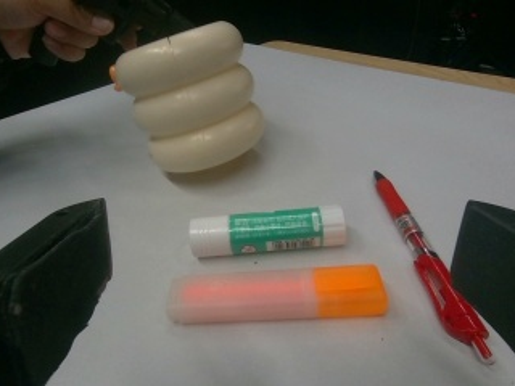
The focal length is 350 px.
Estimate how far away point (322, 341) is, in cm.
17.4
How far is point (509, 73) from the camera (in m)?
1.643
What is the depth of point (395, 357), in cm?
16.4
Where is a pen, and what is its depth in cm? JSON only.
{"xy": [464, 325], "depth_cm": 16.2}
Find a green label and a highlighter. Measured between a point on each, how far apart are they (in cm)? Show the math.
Green label: pixel (280, 229), depth ≈ 21.2 cm
Highlighter: pixel (321, 293), depth ≈ 17.8 cm
Gap in the image plane ≈ 3.4 cm
Depth gap = 21.2 - 17.8 = 3.4 cm
Straight-line distance = √(gap in the image plane² + depth gap²) = √(3.4² + 3.4²) = 4.8 cm
